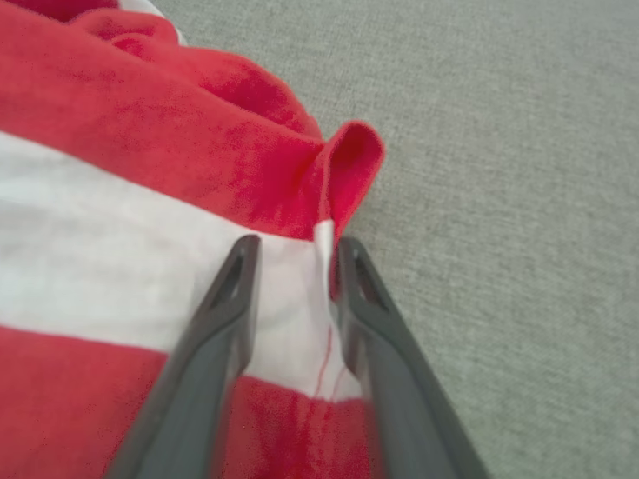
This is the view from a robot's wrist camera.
- distance from the spot at pixel (541, 251) to the spot at pixel (223, 9), in centimetres? Round it. Just the number.
= 15
- For the spot at pixel (223, 9) and the spot at pixel (502, 330), how much farther from the camera is the first, in centimetres? Round it. Just the number.
= 6
- What is the depth value of the spot at pixel (529, 206), in centimetres? Round it. Just the number.
= 13
